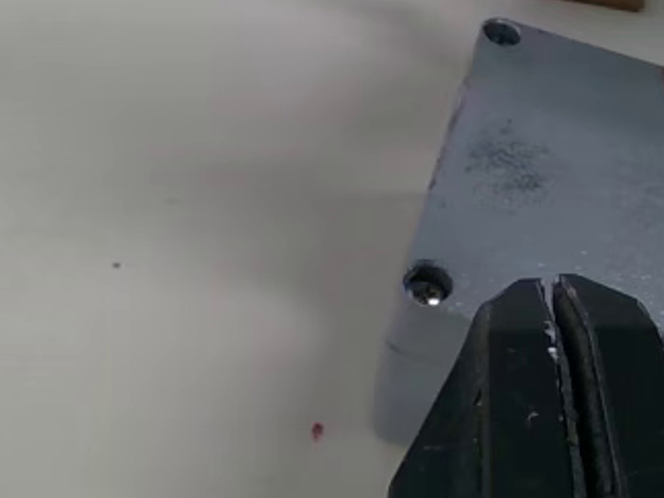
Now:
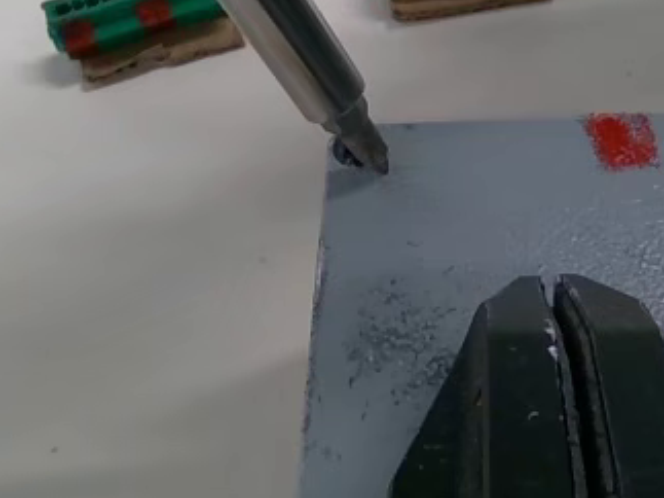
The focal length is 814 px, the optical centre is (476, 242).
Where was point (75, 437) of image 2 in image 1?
[197, 193]
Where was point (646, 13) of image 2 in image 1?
out of view
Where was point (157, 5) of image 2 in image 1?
out of view
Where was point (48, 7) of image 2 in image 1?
out of view
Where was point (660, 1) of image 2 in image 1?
out of view
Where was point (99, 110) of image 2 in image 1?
out of view
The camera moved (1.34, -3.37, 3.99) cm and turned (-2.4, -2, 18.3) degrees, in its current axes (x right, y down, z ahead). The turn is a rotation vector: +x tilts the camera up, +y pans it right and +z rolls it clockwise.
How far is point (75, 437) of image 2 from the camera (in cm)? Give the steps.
In image 1: (197, 193)
Lens distortion: small
Without the rotation = (197, 193) rotated by (2.4, 2, -18.3) degrees = (221, 245)
Parallax in y = 245 − 437 = -192 px
Pixels from centre = 245 − 242 = 3 px
Depth = (focal length × move down − pixels from centre × move ahead) / parallax = (814 × (-3.37) − 3 × 3.99) / (-192) = (-2743.18 − 11.97) / (-192) = -2755.15 / (-192) = 14.3 cm
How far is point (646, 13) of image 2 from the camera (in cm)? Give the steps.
In image 1: out of view, so can't triangulate
Depth ≈ 20.6 cm
